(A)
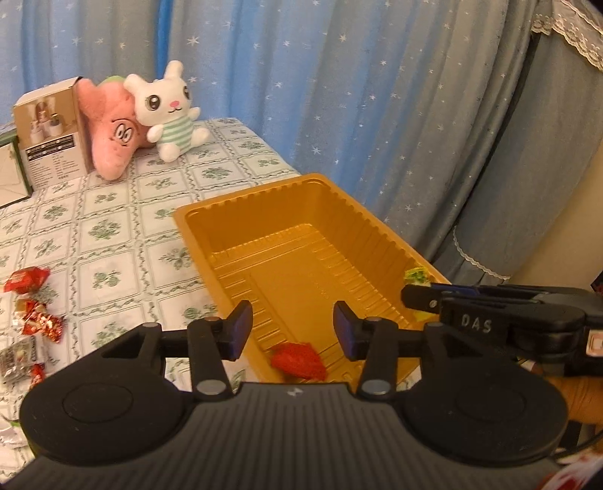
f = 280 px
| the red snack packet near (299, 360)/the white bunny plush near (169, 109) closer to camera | The red snack packet |
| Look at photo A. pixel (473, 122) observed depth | 850 mm |
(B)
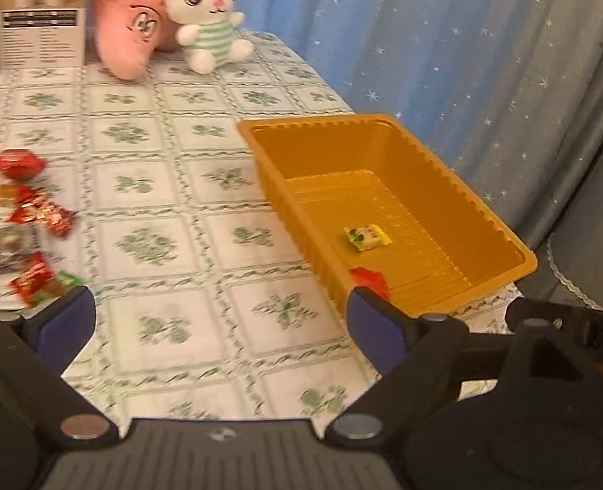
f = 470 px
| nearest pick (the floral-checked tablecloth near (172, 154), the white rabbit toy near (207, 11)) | The floral-checked tablecloth |
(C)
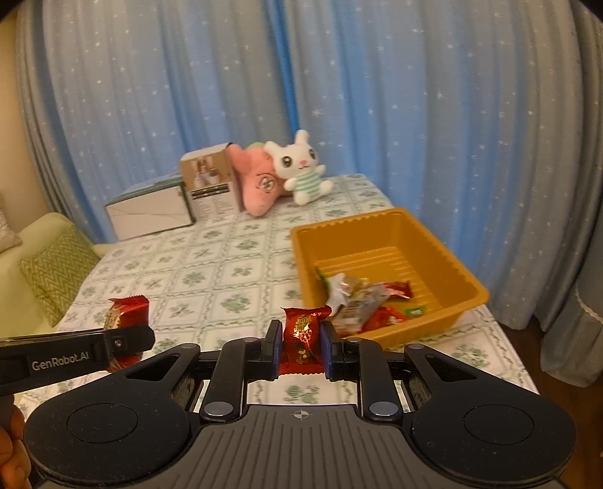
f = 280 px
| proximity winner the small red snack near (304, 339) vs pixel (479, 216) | The small red snack near (304, 339) |
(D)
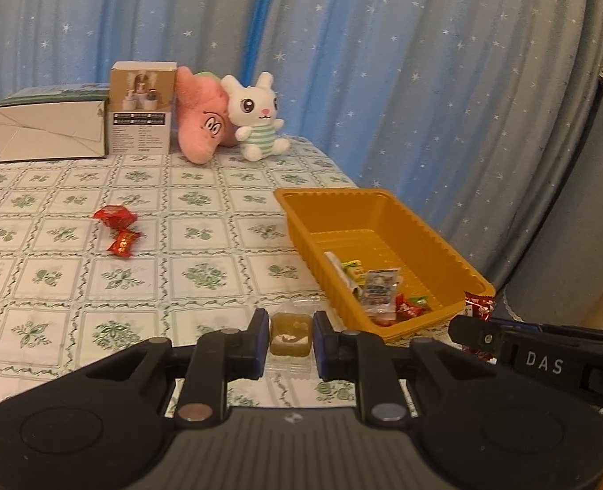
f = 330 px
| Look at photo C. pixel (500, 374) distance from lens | 255 mm |
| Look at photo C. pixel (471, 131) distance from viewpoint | 751 mm |
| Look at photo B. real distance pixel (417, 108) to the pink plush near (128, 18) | 785 mm |
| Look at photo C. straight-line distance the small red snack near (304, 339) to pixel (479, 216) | 1096 mm |
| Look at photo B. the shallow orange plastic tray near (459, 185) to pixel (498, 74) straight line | 811 mm |
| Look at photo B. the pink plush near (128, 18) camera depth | 580 mm |
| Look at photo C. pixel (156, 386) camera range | 62 mm |
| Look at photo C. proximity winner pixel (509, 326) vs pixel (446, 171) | Pixel (446, 171) |
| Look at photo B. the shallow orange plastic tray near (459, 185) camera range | 491 mm |
